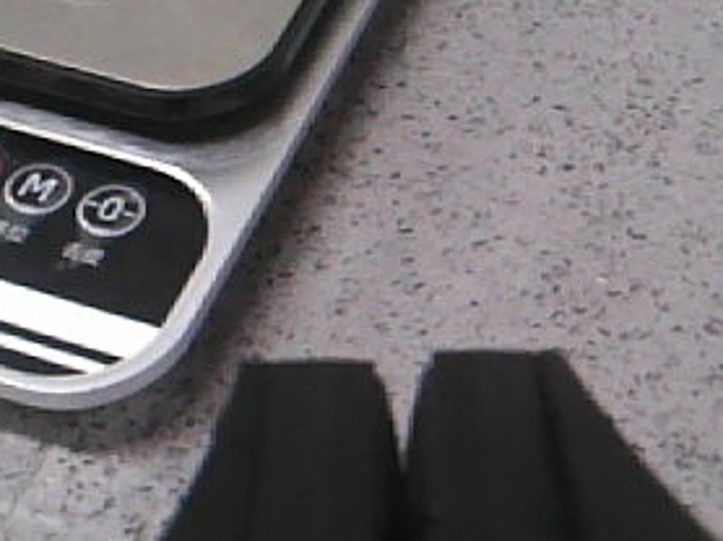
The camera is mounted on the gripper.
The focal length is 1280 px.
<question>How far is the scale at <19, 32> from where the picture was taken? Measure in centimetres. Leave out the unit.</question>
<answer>24.4</answer>
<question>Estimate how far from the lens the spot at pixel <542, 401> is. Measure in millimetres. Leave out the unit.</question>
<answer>102</answer>
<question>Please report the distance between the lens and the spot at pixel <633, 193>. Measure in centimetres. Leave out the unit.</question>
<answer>27.3</answer>
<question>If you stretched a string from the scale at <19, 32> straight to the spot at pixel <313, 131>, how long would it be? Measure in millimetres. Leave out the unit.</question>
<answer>68</answer>
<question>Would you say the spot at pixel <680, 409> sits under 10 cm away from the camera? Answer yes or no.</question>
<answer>no</answer>
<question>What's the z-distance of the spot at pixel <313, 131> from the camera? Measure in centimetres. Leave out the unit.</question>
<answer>28.1</answer>
